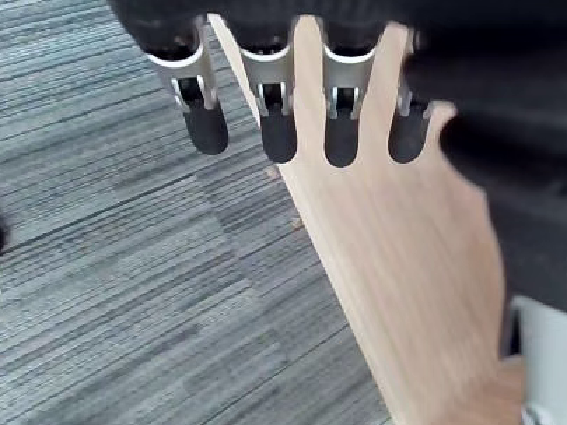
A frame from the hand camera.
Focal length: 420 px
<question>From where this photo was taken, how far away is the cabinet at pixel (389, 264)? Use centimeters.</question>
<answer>63.5</answer>
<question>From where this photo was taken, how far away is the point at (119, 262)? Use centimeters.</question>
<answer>57.2</answer>
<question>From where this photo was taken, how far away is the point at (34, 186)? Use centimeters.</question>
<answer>54.9</answer>
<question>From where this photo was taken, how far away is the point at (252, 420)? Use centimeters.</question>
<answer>61.1</answer>
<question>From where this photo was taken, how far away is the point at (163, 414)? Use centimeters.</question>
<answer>57.1</answer>
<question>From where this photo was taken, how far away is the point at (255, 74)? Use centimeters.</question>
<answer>14.2</answer>
